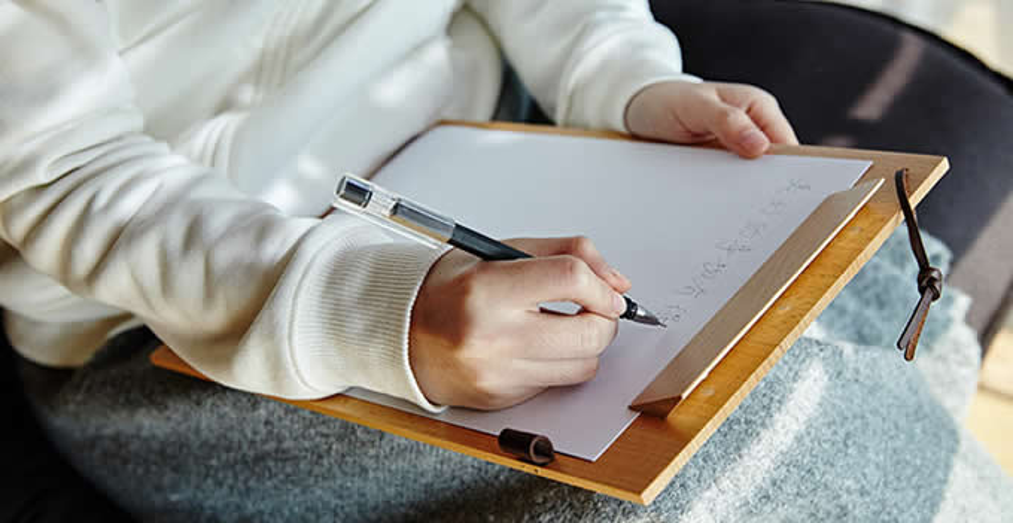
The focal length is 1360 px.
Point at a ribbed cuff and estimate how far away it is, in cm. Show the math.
Pixel: (361, 318)
Edge pixels: (349, 385), (374, 243)
Size in pixels = sqrt((374 - 349)**2 + (385 - 243)**2) = 144 px
True size ~ 6.1 cm
Distance = focal length * true size / size in pixels = 1360 * 6.1 / 144 = 57.6 cm
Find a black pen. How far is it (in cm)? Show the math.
Pixel: (438, 228)
Edge pixels: (337, 189), (662, 324)
Size in pixels = sqrt((662 - 337)**2 + (324 - 189)**2) = 352 px
True size ~ 14.1 cm
Distance = focal length * true size / size in pixels = 1360 * 14.1 / 352 = 54.5 cm
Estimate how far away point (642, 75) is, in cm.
75.5
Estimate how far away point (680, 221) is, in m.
0.637
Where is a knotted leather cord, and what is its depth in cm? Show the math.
Pixel: (924, 273)
Edge pixels: (906, 169), (913, 358)
Size in pixels = sqrt((913 - 906)**2 + (358 - 169)**2) = 189 px
True size ~ 8.2 cm
Distance = focal length * true size / size in pixels = 1360 * 8.2 / 189 = 59.0 cm
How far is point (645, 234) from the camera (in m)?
0.636
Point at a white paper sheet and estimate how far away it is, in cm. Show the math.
Pixel: (630, 225)
Edge pixels: (380, 185), (867, 167)
Size in pixels = sqrt((867 - 380)**2 + (185 - 167)**2) = 487 px
True size ~ 23.2 cm
Distance = focal length * true size / size in pixels = 1360 * 23.2 / 487 = 64.8 cm
